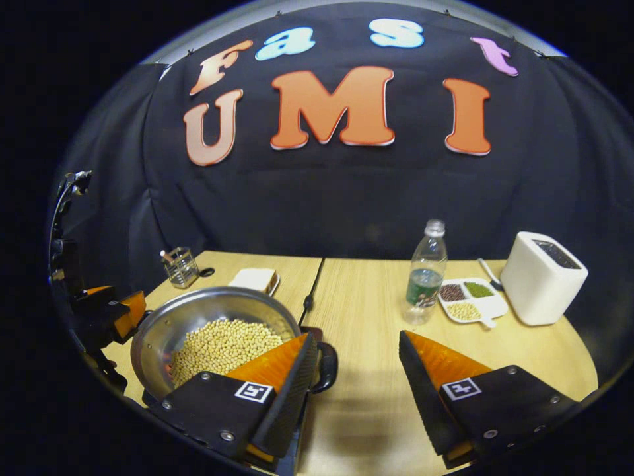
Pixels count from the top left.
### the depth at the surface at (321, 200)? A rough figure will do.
~65 cm

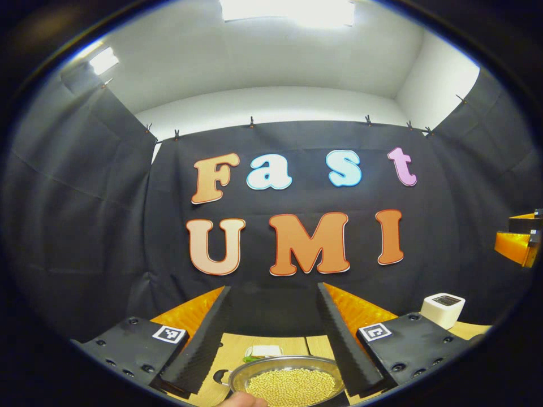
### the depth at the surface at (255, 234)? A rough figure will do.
~79 cm

